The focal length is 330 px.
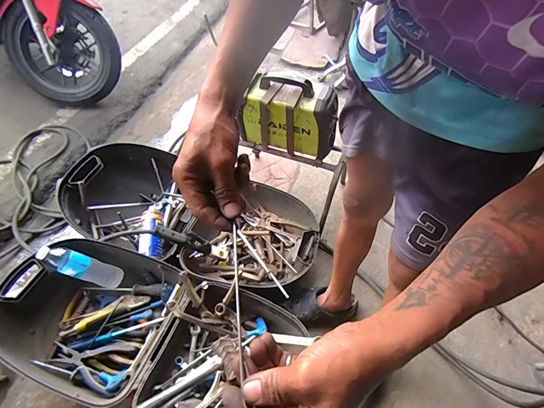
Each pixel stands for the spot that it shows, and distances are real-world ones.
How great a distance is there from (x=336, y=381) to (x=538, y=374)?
106.9 cm

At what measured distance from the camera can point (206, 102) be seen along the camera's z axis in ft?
1.125

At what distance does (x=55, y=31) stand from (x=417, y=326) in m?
2.174

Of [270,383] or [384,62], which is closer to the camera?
[270,383]

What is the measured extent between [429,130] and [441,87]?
6.2 cm

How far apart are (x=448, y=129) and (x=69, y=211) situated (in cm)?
105.8

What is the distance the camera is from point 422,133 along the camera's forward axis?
47.8 centimetres

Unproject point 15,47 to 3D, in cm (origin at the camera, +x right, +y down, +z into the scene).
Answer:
(-135.6, -83.2, 183.5)

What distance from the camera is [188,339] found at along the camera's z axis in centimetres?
92.5

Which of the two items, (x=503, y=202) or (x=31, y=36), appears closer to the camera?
(x=503, y=202)

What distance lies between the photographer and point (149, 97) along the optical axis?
206.7 centimetres

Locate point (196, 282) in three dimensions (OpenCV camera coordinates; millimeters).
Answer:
(-206, 217, 923)

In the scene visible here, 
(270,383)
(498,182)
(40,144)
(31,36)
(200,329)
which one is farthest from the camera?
(31,36)

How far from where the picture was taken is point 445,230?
19.92 inches

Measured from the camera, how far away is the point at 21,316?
2.817 ft

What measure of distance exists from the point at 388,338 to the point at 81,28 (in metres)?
2.219

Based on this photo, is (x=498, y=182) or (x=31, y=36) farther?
(x=31, y=36)

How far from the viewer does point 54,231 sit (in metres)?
1.409

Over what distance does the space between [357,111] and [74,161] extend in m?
1.554

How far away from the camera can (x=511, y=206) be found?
28.4cm

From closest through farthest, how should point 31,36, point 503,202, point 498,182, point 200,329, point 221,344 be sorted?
1. point 503,202
2. point 498,182
3. point 221,344
4. point 200,329
5. point 31,36

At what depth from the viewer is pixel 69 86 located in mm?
1895

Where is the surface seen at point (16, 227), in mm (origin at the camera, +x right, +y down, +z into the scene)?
(-1004, 94, 1365)
